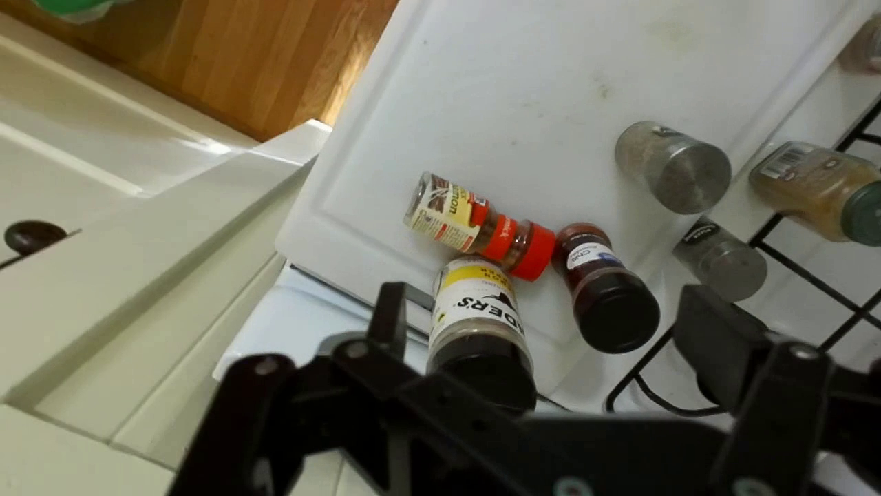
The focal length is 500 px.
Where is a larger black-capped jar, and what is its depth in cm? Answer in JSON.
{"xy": [479, 309], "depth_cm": 32.7}
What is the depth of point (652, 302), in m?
0.308
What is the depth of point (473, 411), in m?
0.089
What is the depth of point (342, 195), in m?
0.406
